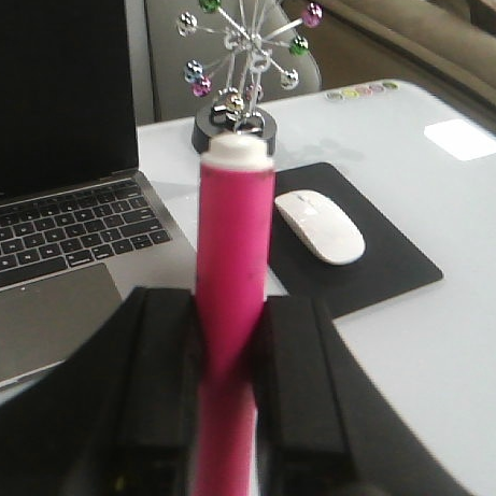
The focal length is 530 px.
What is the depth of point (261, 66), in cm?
57.9
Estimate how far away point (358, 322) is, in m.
0.475
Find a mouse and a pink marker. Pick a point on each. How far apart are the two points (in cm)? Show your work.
Mouse: pixel (326, 229), depth ≈ 53.0 cm
Pink marker: pixel (237, 168), depth ≈ 9.4 cm
Difference across the image ≈ 9.9 cm
Depth difference = 53.0 − 9.4 = 43.6 cm
Distance = √(difference across the image² + depth difference²) = √(9.9² + 43.6²) = 44.7 cm
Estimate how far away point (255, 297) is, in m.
0.105
